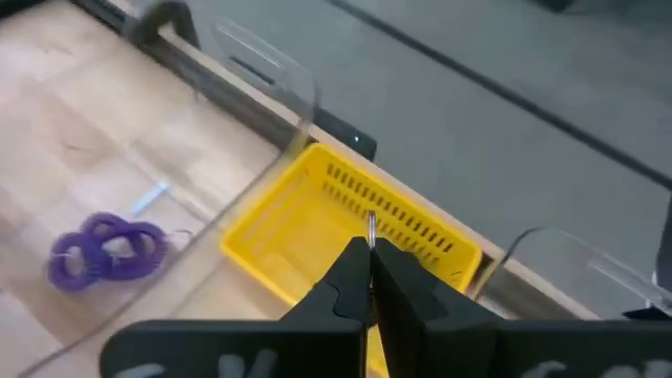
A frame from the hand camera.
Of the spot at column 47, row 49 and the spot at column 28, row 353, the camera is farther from the spot at column 47, row 49.
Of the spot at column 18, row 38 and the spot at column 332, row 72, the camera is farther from the spot at column 332, row 72.
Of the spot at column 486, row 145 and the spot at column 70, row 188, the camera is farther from the spot at column 486, row 145.
